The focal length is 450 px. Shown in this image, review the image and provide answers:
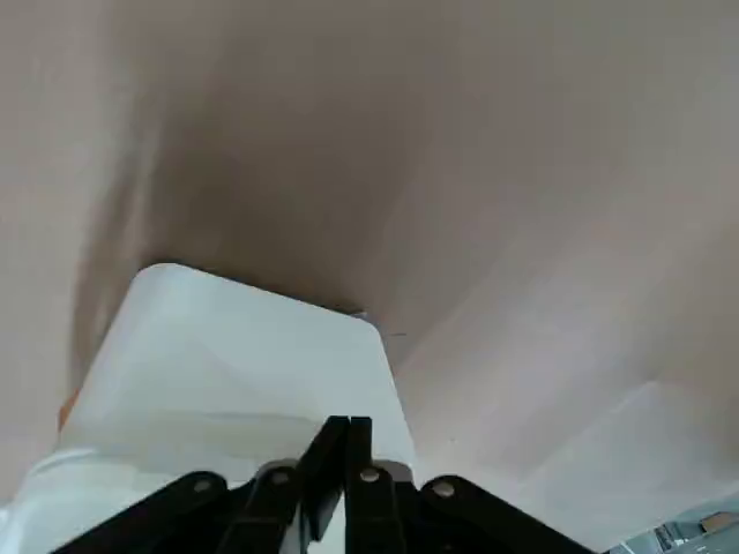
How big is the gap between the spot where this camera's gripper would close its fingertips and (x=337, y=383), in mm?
41

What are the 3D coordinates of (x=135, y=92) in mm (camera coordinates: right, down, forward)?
(-85, -67, 161)

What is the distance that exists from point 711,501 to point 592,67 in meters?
0.62

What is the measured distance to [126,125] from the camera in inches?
6.58

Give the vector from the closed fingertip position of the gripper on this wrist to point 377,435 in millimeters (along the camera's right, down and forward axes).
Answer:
(11, 9, 26)

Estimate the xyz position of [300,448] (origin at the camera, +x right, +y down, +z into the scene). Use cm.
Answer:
(-2.5, 6.0, 15.8)

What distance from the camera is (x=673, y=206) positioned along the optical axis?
0.23m

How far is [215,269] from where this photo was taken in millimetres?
217

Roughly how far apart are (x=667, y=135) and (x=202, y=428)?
0.23 m

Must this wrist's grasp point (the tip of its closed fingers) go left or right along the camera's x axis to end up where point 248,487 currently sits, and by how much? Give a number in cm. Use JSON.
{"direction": "left", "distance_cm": 2.2}

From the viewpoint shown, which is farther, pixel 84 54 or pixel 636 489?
pixel 636 489

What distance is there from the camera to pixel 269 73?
0.533ft

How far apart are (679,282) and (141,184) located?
301mm

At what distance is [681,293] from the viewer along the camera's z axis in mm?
280

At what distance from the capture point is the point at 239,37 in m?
0.15

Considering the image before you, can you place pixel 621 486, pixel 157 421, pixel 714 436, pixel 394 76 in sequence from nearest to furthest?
1. pixel 157 421
2. pixel 394 76
3. pixel 714 436
4. pixel 621 486

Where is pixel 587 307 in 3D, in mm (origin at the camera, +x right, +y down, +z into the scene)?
(134, 18, 276)

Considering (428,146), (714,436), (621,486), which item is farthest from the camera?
(621,486)

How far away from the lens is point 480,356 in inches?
11.51

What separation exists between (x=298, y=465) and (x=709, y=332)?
323 mm

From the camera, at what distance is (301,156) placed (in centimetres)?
18.5

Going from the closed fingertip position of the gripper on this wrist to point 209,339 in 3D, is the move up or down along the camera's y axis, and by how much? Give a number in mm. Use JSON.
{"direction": "up", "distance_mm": 30}

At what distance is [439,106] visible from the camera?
0.591 ft

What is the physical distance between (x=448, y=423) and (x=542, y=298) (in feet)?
0.44

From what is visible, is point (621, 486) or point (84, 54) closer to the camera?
point (84, 54)

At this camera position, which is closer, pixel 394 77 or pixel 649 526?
pixel 394 77

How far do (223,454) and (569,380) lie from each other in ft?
0.88
